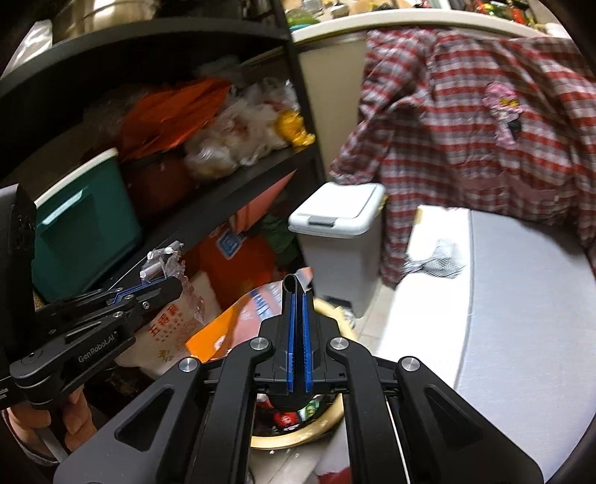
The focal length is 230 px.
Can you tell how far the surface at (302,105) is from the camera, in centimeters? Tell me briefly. The camera is separated from the surface at (302,105) by 56.8 centimeters.
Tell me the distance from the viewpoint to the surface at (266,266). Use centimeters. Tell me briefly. Relative to the camera, the surface at (266,266) sits at a depth of 62.1 centimeters.
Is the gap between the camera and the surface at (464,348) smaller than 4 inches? No
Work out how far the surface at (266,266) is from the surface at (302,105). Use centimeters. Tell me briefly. A string stretched from the surface at (266,266) to the surface at (302,105) would measure 47.0 centimeters.
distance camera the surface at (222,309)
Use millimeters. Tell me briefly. The surface at (222,309) sits 507 millimeters from the camera.
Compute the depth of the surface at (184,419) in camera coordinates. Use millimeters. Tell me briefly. Looking through the camera, the surface at (184,419) is about 44 millimeters away.
